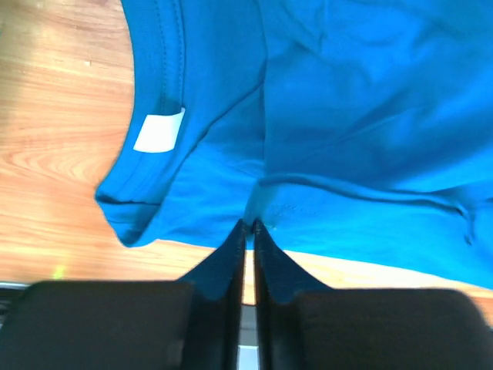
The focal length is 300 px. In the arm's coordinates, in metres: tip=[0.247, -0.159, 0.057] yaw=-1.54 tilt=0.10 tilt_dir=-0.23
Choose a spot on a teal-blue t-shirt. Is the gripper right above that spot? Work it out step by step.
Teal-blue t-shirt: at (337, 122)
Where the gripper would land: (248, 174)
Offset right in the image ≈ 0.048 m
Offset up in the image ≈ 0.034 m
Image right, in the arm's axes = (cos(yaw), sin(yaw)) = (cos(-1.54), sin(-1.54)) = (0.031, -1.000)
Image up, in the arm's axes = (-sin(yaw), cos(yaw)) = (1.000, 0.031)
Move = offset right × image right + offset up × image up = 0.048 × (0.031, -1.000) + 0.034 × (1.000, 0.031) = (0.035, -0.047) m
Goal = tip + move = (0.247, -0.159) + (0.035, -0.047) = (0.282, -0.206) m
Length of the move = √(0.035² + (-0.047)²) = 0.059 m
Lined up (within 0.02 m)? 0.059 ≥ 0.02, so no
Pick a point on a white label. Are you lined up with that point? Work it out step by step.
White label: at (158, 134)
Where the gripper would land: (248, 174)
Offset right in the image ≈ -0.045 m
Offset up in the image ≈ 0.033 m
Image right, in the arm's axes = (cos(yaw), sin(yaw)) = (cos(-1.54), sin(-1.54)) = (0.031, -1.000)
Image up, in the arm's axes = (-sin(yaw), cos(yaw)) = (1.000, 0.031)
Move = offset right × image right + offset up × image up = -0.045 × (0.031, -1.000) + 0.033 × (1.000, 0.031) = (0.032, 0.046) m
Goal = tip + move = (0.247, -0.159) + (0.032, 0.046) = (0.279, -0.113) m
Length of the move = √(0.032² + 0.046²) = 0.056 m
Lined up (within 0.02 m)? 0.056 ≥ 0.02, so no
